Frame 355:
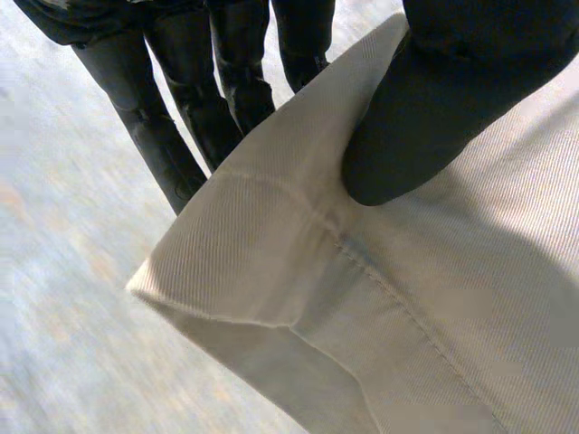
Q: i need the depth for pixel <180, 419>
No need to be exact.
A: about 0.47 meters
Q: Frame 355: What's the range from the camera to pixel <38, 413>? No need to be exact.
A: about 0.45 meters
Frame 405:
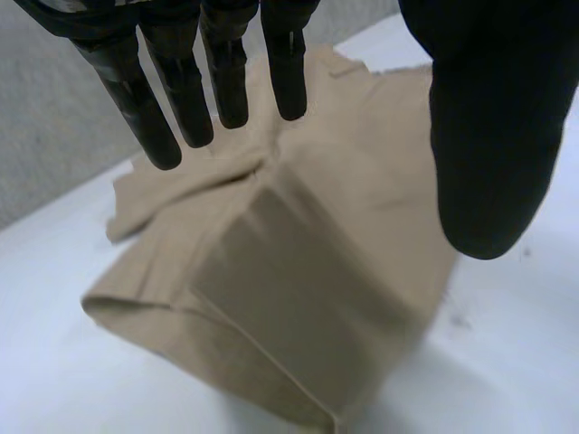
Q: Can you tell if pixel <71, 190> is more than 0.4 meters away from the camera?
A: yes
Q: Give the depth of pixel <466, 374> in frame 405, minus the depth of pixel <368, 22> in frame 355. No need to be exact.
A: -0.47 meters
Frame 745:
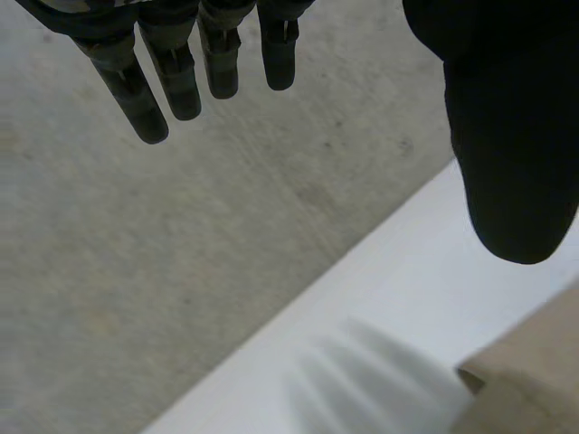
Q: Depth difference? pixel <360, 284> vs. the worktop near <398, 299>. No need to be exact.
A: about 0.09 meters
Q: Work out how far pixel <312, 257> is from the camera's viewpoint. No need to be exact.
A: about 0.54 meters
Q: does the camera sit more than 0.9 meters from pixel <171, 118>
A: no
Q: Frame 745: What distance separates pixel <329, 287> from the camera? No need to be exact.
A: about 0.48 meters
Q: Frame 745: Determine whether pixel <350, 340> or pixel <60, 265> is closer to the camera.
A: pixel <350, 340>
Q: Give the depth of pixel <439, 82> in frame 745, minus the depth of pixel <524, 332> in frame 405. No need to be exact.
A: 0.45 meters
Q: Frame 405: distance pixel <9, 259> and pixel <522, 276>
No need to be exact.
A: about 0.58 meters
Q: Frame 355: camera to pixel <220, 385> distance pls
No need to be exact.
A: about 0.48 meters
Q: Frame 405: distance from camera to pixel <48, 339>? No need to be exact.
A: about 0.28 meters
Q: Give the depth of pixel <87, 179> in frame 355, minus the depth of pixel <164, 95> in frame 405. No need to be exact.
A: -0.18 meters
